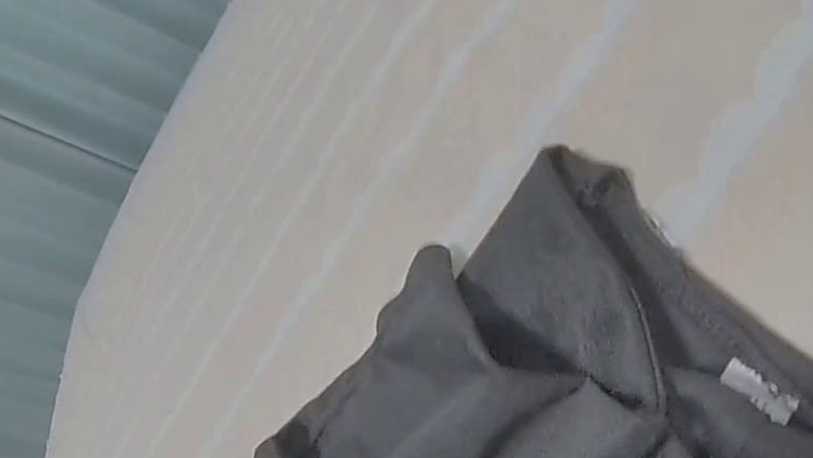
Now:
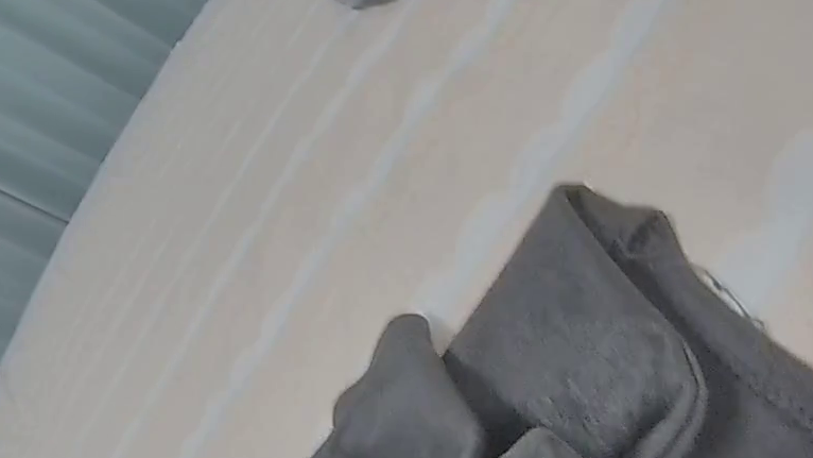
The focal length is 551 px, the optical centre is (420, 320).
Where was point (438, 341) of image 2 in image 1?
[456, 266]
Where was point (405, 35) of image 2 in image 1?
[441, 5]
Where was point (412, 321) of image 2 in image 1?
[436, 250]
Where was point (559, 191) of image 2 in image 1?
[545, 153]
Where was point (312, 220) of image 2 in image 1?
[363, 170]
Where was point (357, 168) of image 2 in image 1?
[400, 125]
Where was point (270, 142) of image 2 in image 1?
[326, 100]
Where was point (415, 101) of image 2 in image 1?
[448, 68]
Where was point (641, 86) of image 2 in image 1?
[620, 62]
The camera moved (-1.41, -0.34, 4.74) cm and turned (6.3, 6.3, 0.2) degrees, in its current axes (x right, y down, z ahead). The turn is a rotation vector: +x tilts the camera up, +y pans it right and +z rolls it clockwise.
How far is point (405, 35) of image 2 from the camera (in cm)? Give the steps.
Same point in image 1: (441, 5)
Lens distortion: too large to triangulate
Depth ≈ 26.0 cm
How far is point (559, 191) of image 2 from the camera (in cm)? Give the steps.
Same point in image 1: (545, 153)
Lens distortion: small
Without the rotation = (545, 153) rotated by (-6.3, -6.3, -0.2) degrees = (480, 219)
Shift in x = 480 - 559 = -79 px
Pixels from centre = 480 - 420 = 60 px
Depth = (focal length × move right - pixels from centre × move ahead) / shift = (551 × (-1.41) - 60 × 4.74) / (-79) = (-776.91 - 284.4) / (-79) = -1061.31 / (-79) = 13.4 cm
